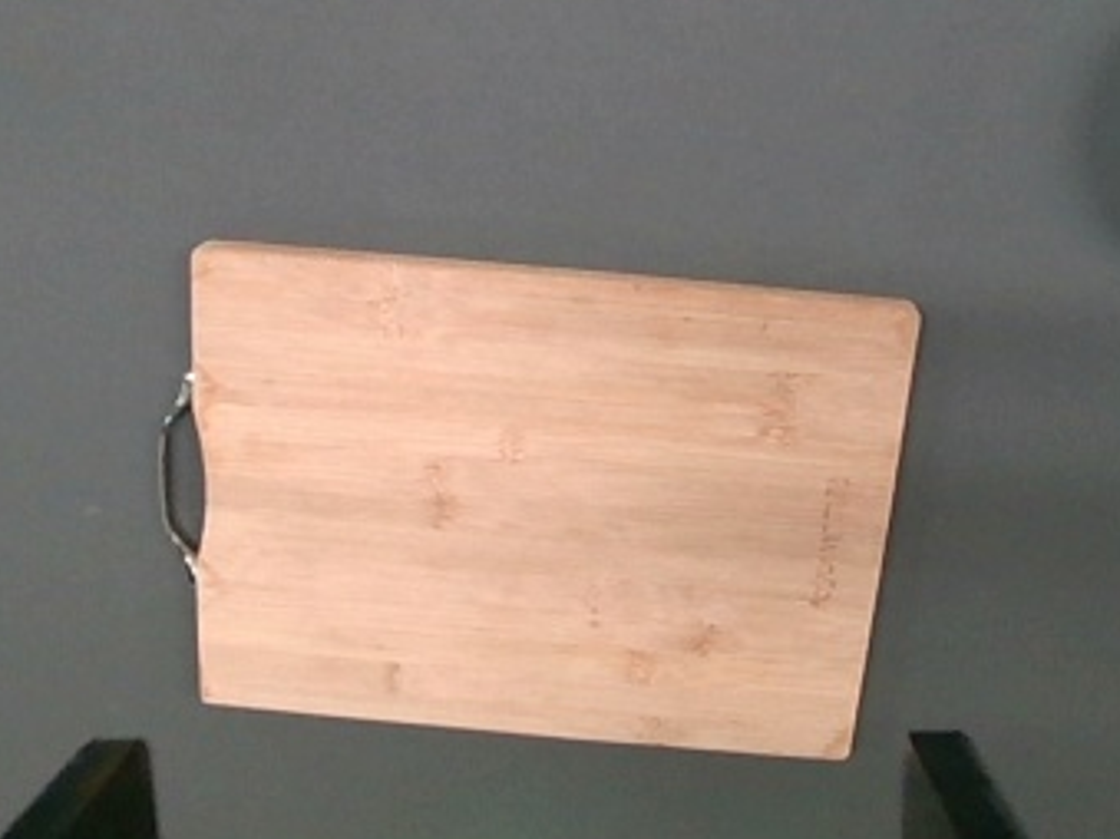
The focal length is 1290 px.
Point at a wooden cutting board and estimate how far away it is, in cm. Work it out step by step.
Pixel: (563, 503)
Endpoints: (205, 474), (883, 530)
Size in pixels = sqrt((883 - 205)**2 + (530 - 474)**2) = 680 px
Physical size ~ 32.5 cm
Distance from the camera = focal length * physical size / size in pixels = 1290 * 32.5 / 680 = 61.7 cm
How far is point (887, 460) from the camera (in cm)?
59.9
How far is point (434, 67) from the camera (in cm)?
56.5
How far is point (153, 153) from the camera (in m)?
0.579
